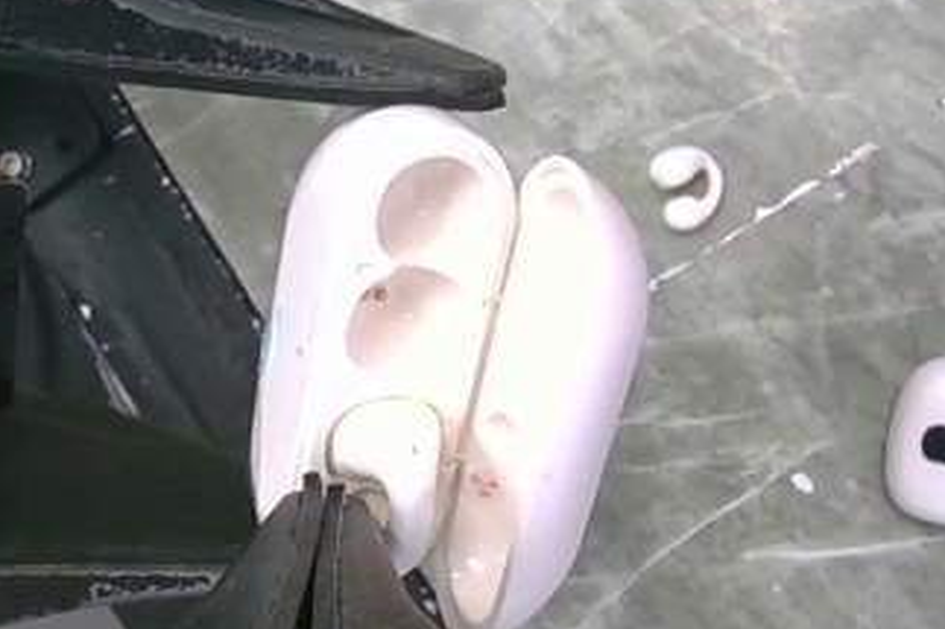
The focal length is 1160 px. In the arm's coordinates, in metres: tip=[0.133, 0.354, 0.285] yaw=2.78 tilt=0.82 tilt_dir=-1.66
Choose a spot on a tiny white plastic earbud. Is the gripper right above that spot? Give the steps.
Tiny white plastic earbud: pixel (384, 446)
Spot straight below the gripper: (573, 353)
Error right in the picture ≈ 0.008 m (measured in the arm's xy plane; from this camera angle, the point appears left of the landing spot)
Error up in the picture ≈ 0.010 m (measured in the arm's xy plane; from this camera angle, the point appears below the landing spot)
Picture right, in the arm's axes = (cos(yaw), sin(yaw)) = (cos(2.78), sin(2.78)) = (-0.935, 0.354)
Picture up, in the arm's axes = (-sin(yaw), cos(yaw)) = (-0.354, -0.935)
Move = error right × picture right + error up × picture up = 0.008 × (-0.935, 0.354) + 0.010 × (-0.354, -0.935) = (-0.011, -0.007) m
Goal = tip + move = (0.133, 0.354) + (-0.011, -0.007) = (0.122, 0.347) m
Length of the move = √((-0.011)² + (-0.007)²) = 0.013 m
Lined up (within 0.02 m)? 0.013 < 0.02, so yes
